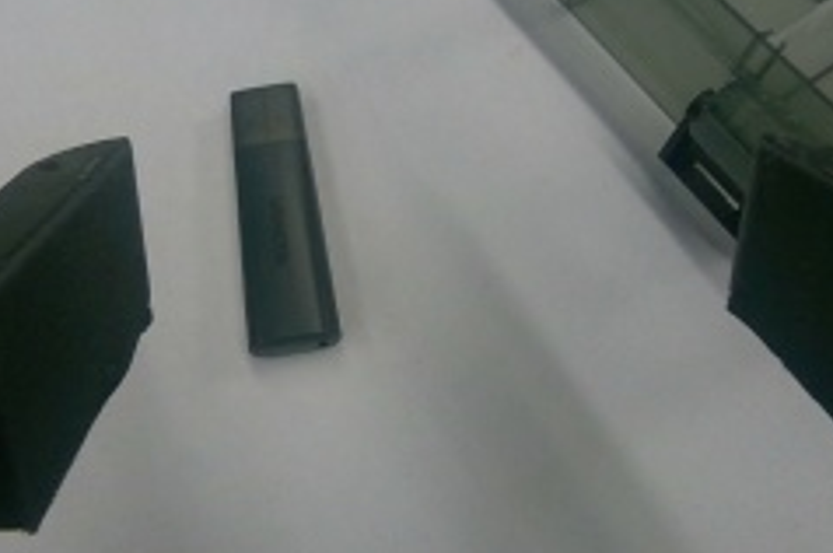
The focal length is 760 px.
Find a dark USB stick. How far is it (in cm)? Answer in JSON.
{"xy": [281, 243], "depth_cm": 15.5}
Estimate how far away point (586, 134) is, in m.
0.174
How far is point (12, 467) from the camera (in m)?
0.069
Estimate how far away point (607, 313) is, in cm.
15.6
